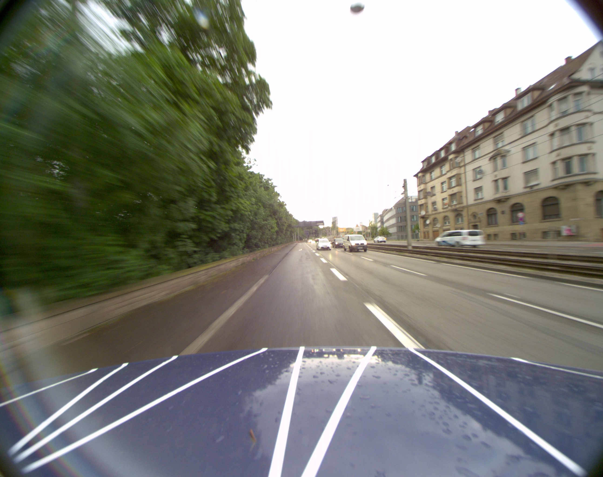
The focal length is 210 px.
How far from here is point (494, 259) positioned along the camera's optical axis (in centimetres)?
1172

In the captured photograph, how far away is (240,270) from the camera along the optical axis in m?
11.2

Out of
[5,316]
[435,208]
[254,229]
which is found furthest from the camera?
[435,208]

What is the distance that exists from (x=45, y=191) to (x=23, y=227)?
144 cm

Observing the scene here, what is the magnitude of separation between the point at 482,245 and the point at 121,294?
2603 cm

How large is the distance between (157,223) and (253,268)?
6268mm

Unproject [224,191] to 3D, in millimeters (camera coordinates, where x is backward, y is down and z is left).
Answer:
(-10937, -2522, 4062)

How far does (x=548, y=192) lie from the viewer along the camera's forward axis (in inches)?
957

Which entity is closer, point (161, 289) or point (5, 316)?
point (5, 316)

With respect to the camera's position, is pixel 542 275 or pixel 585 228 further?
pixel 585 228

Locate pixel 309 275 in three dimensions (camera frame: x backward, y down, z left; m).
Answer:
(-9.56, 1.58, -0.31)

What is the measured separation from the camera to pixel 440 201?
42.8m

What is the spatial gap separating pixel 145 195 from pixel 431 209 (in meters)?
51.8

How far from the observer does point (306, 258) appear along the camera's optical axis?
17.5m

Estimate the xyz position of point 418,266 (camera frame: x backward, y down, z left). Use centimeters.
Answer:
(-1146, 139, -625)

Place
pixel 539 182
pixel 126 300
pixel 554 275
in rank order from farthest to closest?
pixel 539 182 > pixel 554 275 > pixel 126 300

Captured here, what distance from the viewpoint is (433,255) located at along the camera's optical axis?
16279 millimetres

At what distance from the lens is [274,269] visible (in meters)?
11.8

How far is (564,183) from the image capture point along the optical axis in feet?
73.8

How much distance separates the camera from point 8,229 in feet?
7.02

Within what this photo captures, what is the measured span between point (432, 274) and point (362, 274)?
2.96m

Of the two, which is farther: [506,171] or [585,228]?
[506,171]

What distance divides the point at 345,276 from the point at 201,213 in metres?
6.96
